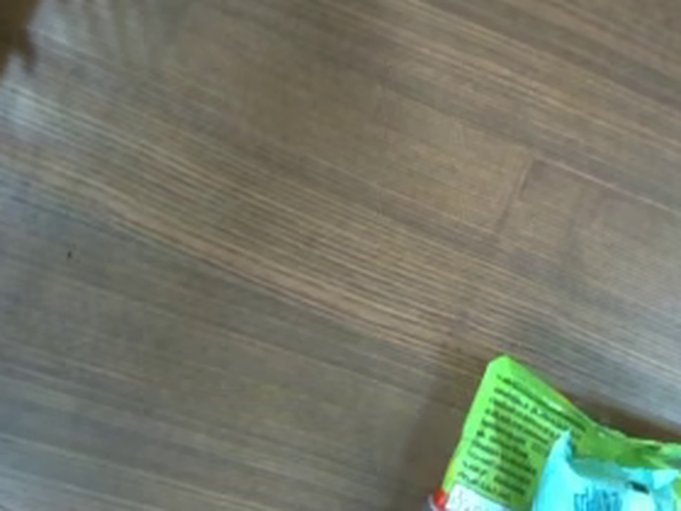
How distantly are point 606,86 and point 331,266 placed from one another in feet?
0.496

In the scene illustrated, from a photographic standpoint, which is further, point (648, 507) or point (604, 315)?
point (604, 315)

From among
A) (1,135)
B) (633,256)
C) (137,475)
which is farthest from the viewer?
(633,256)

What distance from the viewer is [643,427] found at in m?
0.373

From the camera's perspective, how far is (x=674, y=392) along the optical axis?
0.374 m

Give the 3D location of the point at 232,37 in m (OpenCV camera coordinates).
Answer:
(-0.045, -0.091, 0.328)

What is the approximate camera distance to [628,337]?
367 mm

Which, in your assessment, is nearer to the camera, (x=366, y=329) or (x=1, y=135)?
(x=1, y=135)

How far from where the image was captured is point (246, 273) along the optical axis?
0.339 m

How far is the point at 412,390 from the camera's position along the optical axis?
1.163 feet

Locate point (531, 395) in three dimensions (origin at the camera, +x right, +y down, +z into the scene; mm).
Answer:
(82, 60, 340)

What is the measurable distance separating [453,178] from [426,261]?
39mm

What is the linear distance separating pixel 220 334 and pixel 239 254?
3.5cm

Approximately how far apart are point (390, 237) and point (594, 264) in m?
0.098

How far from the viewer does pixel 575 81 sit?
1.154 feet

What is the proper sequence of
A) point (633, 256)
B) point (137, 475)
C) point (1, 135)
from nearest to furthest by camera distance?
1. point (1, 135)
2. point (137, 475)
3. point (633, 256)

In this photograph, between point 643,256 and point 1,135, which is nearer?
point 1,135

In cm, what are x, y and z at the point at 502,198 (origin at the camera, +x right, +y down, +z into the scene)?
(7.3, -2.6, 35.2)

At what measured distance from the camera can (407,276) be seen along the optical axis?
34.9 centimetres

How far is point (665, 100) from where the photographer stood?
0.359 metres

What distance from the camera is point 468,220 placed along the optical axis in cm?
35.1

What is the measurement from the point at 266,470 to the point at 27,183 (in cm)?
15.6

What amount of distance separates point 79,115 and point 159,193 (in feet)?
0.147
